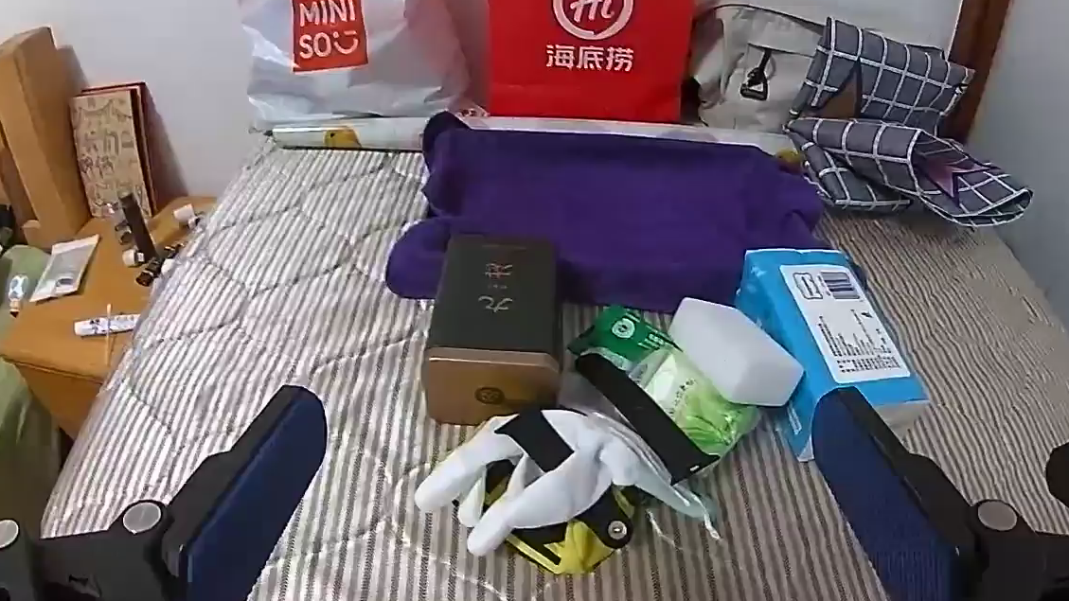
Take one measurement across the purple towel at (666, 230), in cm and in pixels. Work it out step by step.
Physical span ≈ 33.8 cm
Edges: (430, 205), (814, 246)
Apparent span = √((814 − 430)² + (246 − 205)²) = 386 px
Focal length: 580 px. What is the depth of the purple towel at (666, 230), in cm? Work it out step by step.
Distance from the camera = focal length × physical span / apparent span = 580 × 33.8 / 386 = 50.8 cm
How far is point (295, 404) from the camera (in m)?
0.10
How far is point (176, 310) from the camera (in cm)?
40.1
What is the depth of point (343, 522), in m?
0.29
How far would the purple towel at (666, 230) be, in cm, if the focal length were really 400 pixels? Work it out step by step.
Distance from the camera = focal length × physical span / apparent span = 400 × 33.8 / 386 = 35.0 cm
